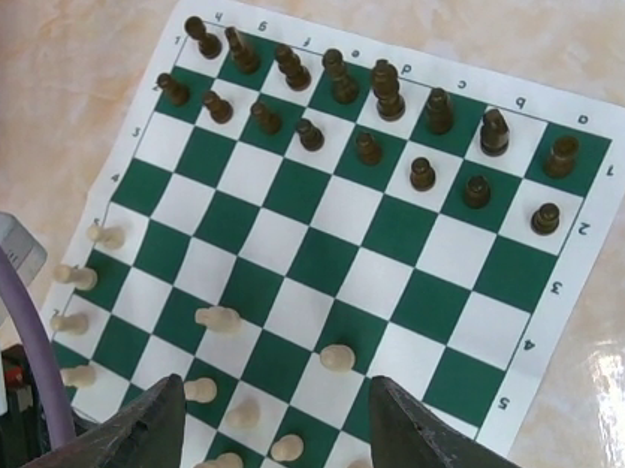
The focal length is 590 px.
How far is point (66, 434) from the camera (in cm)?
16.8
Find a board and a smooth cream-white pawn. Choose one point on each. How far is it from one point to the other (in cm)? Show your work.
Board: at (449, 298), depth ≈ 35.4 cm
Smooth cream-white pawn: at (84, 278), depth ≈ 42.1 cm
Offset across the image ≈ 24.5 cm
Depth offset = 42.1 - 35.4 = 6.7 cm
Straight-line distance = sqrt(offset across the image^2 + depth offset^2) = sqrt(24.5^2 + 6.7^2) = 25.4 cm
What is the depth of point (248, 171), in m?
0.403
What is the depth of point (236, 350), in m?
0.391
